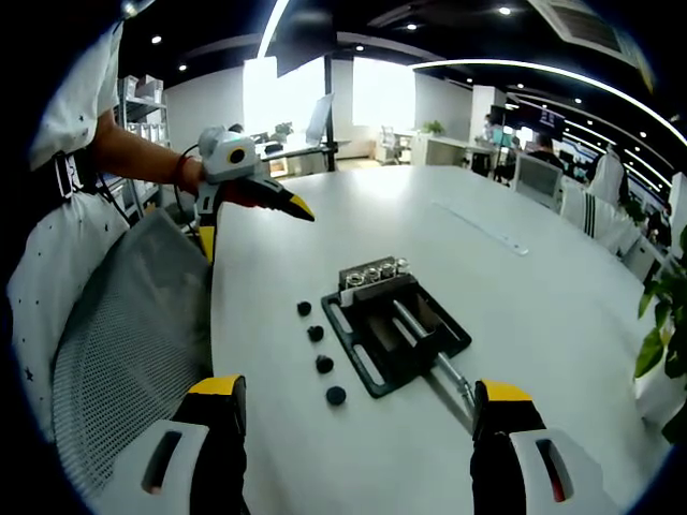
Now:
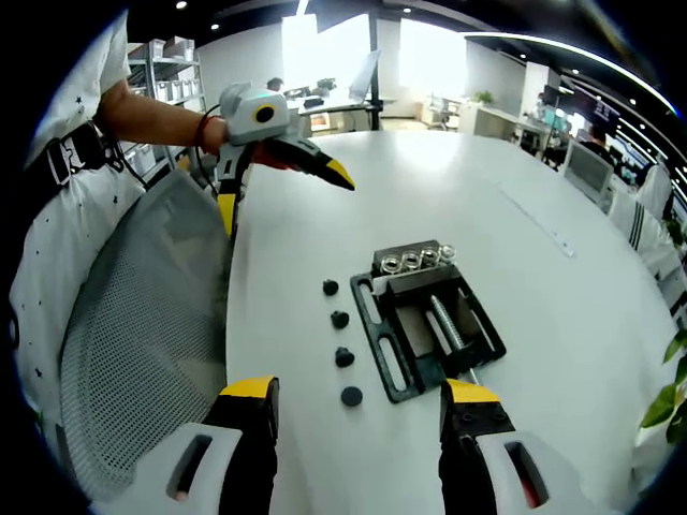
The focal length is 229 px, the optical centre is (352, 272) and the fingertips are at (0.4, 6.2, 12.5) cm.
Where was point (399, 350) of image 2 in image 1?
[373, 352]
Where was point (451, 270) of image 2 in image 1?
[408, 278]
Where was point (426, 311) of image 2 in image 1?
[392, 318]
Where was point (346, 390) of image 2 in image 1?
[330, 390]
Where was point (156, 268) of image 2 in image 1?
[140, 298]
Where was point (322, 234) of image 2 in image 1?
[291, 263]
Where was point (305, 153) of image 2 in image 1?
[271, 191]
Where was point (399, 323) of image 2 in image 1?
[370, 328]
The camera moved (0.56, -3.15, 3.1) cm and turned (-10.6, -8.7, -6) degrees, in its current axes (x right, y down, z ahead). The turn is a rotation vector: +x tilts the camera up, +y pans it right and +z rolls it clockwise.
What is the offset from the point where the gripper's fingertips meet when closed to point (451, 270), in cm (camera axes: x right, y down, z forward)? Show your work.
Same point in image 1: (408, 278)
Lens distortion: small
With the camera's turn undone = (408, 278) rotated by (10.6, 8.7, 6) degrees = (449, 243)
Disparity in y = 243 - 270 = -27 px
Pixels from centre = 243 - 272 = -29 px
Depth = (focal length * move down - pixels from centre * move ahead) / disparity = (229 * (-3.15) - (-29) * 3.1) / (-27) = (-721.35 - (-89.9)) / (-27) = -631.45 / (-27) = 23.4 cm
Right of the camera ≈ 10.8 cm
Down from the camera ≈ -0.1 cm
Offset = (right, down, depth) - fingertips = (10.8, -0.1, 23.4) - (0.4, 6.2, 12.5) = (10.4, -6.3, 10.9) cm
If I closed now, would that point be between the fingertips? no
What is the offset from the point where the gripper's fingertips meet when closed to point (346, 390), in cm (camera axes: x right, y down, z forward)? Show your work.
Same point in image 1: (330, 390)
Lens distortion: small
With the camera's turn undone = (330, 390) rotated by (10.6, 8.7, 6) degrees = (356, 339)
Disparity in y = 339 - 390 = -51 px
Pixels from centre = 339 - 272 = 67 px
Depth = (focal length * move down - pixels from centre * move ahead) / disparity = (229 * (-3.15) - 67 * 3.1) / (-51) = (-721.35 - 207.7) / (-51) = -929.05 / (-51) = 18.2 cm
Right of the camera ≈ -0.5 cm
Down from the camera ≈ 10.4 cm
Offset = (right, down, depth) - fingertips = (-0.5, 10.4, 18.2) - (0.4, 6.2, 12.5) = (-0.9, 4.2, 5.7) cm
If I closed now, would that point be between the fingertips? no
